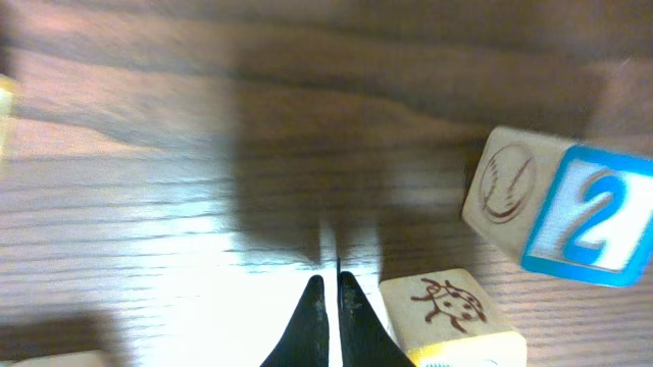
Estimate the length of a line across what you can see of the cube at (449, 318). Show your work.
True size ≈ 3.0 cm
Endpoints: (390, 318), (506, 318)
Size in pixels = 506 - 390 = 116 px
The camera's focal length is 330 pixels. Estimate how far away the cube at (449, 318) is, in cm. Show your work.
Distance = focal length * true size / size in pixels = 330 * 3.0 / 116 = 8.5 cm
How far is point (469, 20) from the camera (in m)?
0.088
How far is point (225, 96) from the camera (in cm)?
9.0
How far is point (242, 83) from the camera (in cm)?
9.0
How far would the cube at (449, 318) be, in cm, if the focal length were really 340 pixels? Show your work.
Distance = focal length * true size / size in pixels = 340 * 3.0 / 116 = 8.8 cm
